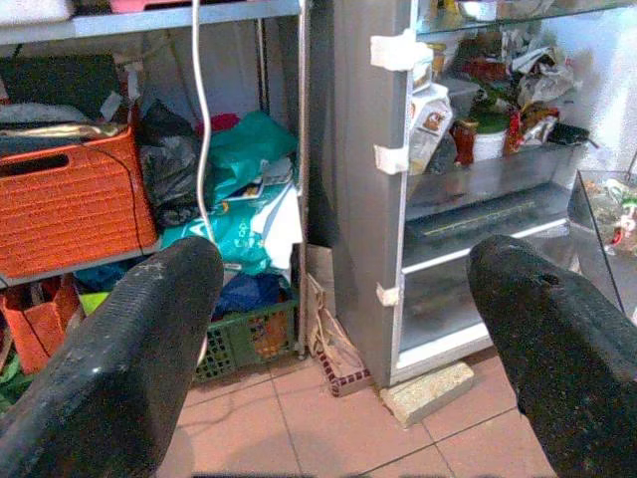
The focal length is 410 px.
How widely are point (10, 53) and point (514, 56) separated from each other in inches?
37.58

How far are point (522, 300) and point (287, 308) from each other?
803 millimetres

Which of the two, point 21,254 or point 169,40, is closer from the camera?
point 21,254

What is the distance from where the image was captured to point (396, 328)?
0.768m

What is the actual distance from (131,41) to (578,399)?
96.4cm

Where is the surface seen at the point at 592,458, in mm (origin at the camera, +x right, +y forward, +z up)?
(41, 60, -33)

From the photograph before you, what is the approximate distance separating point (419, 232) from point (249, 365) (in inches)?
21.09

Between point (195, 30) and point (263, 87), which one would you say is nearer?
point (195, 30)

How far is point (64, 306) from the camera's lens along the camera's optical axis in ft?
2.262

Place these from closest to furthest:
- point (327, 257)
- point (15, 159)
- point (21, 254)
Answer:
point (15, 159) < point (21, 254) < point (327, 257)

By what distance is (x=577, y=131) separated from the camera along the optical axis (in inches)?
31.86

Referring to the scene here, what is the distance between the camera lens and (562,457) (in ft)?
0.221

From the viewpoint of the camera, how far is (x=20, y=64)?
0.697 m

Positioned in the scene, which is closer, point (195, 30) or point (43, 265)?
point (195, 30)

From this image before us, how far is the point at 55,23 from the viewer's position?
0.475 m

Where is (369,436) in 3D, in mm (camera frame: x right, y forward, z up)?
(102, 852, -417)

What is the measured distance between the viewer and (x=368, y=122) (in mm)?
573

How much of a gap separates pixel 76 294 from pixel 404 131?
2.073 feet

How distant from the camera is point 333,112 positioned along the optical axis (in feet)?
2.231

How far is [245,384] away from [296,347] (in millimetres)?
149

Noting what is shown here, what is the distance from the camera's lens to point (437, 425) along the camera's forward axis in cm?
86.2

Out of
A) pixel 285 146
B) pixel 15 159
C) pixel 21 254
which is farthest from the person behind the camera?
pixel 285 146

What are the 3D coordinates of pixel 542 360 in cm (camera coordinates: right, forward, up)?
(3.9, 7.0, -2.1)
